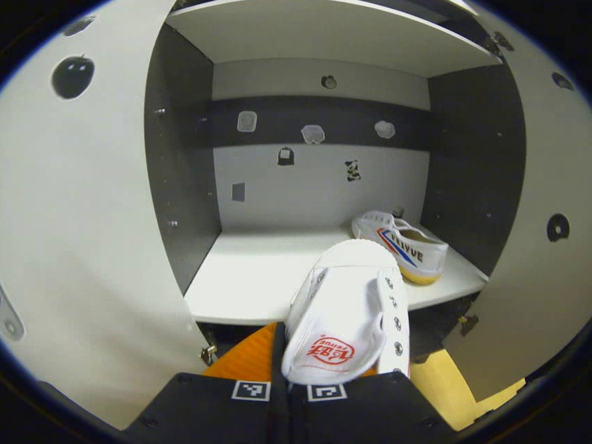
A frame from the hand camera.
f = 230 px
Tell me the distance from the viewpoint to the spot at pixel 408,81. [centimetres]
Somewhere near 35.8 centimetres.
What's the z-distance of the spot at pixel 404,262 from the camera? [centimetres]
Estimated at 30.8 centimetres.
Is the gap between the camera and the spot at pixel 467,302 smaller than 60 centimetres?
yes
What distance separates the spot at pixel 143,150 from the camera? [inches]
About 5.8 inches.
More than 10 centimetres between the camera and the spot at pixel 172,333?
yes
